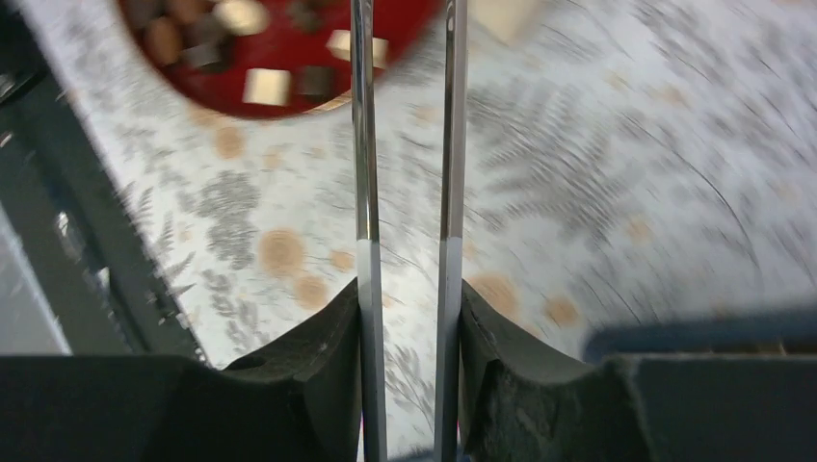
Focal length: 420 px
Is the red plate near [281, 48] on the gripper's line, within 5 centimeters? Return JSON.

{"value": false}

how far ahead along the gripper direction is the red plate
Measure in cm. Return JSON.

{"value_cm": 25.2}

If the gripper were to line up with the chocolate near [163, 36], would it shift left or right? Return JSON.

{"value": "left"}

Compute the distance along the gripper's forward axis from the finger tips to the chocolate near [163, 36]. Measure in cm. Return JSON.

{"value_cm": 26.2}

